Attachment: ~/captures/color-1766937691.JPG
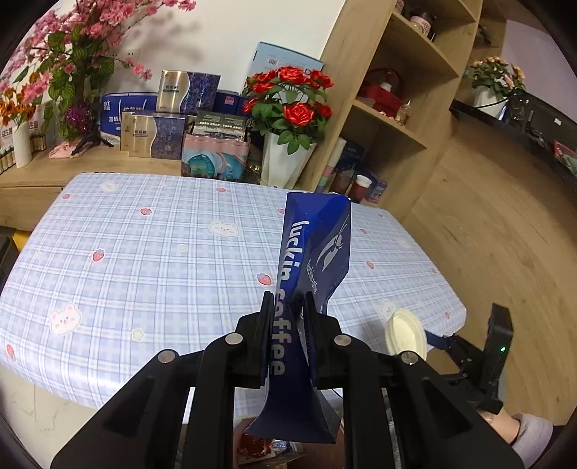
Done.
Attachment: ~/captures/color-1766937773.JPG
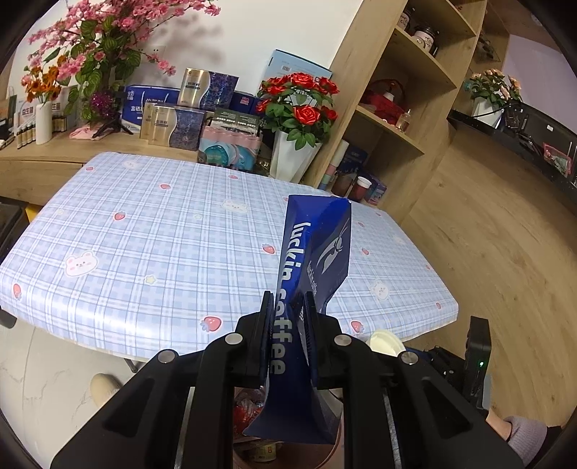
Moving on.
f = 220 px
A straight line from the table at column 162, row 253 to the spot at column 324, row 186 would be 27.1 inches long.
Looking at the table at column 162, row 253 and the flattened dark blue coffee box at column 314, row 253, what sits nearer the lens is the flattened dark blue coffee box.
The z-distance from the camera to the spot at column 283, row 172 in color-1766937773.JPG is 31.0 inches.
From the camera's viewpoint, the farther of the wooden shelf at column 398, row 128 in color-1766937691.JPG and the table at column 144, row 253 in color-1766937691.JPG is the wooden shelf.
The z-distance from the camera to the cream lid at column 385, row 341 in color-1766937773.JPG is 10.9 inches.
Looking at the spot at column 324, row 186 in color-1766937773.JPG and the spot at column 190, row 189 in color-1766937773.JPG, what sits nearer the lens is the spot at column 190, row 189 in color-1766937773.JPG.
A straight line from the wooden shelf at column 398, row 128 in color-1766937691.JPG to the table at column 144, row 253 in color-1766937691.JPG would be 32.4 inches long.
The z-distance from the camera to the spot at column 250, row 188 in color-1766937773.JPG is 24.8 inches.
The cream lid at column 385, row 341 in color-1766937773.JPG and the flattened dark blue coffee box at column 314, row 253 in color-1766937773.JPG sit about 9.0 inches from each other.
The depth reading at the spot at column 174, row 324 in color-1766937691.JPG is 10.8 inches.
